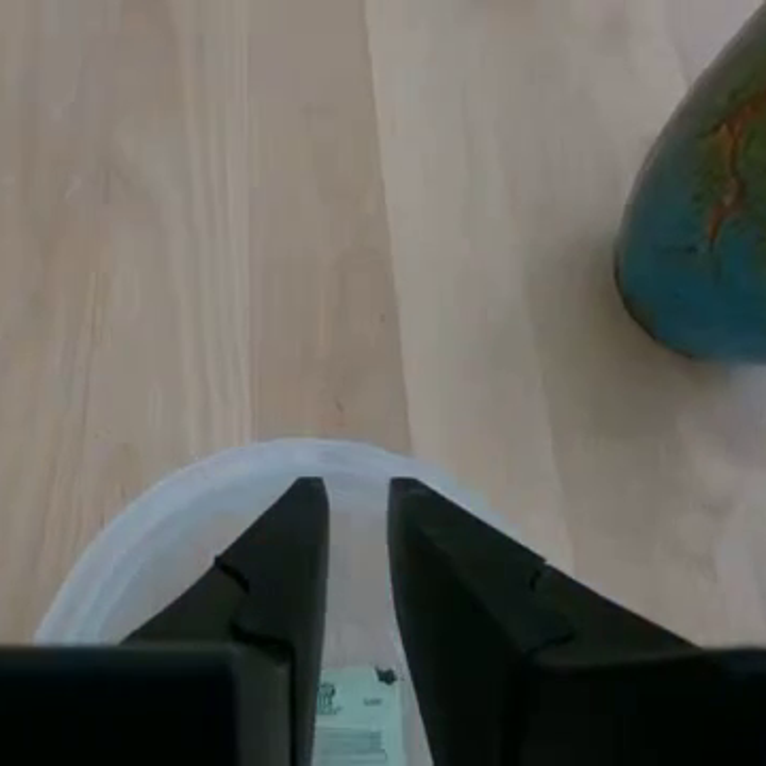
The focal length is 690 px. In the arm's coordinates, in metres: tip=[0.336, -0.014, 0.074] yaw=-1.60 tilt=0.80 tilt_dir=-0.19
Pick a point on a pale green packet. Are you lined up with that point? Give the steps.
Pale green packet: pixel (347, 715)
Where the gripper would land if lowered vertically: (276, 586)
Error right in the picture ≈ 0.016 m
Error up in the picture ≈ -0.032 m
Picture right, in the arm's axes = (cos(yaw), sin(yaw)) = (cos(-1.60), sin(-1.60)) = (-0.029, -1.000)
Picture up, in the arm's axes = (-sin(yaw), cos(yaw)) = (1.000, -0.029)
Move = error right × picture right + error up × picture up = 0.016 × (-0.029, -1.000) + (-0.032) × (1.000, -0.029) = (-0.032, -0.015) m
New position = tip + move = (0.336, -0.014) + (-0.032, -0.015) = (0.304, -0.029) m
Length of the move = √((-0.032)² + (-0.015)²) = 0.035 m
Lined up (within 0.02 m)? 0.035 ≥ 0.02, so no
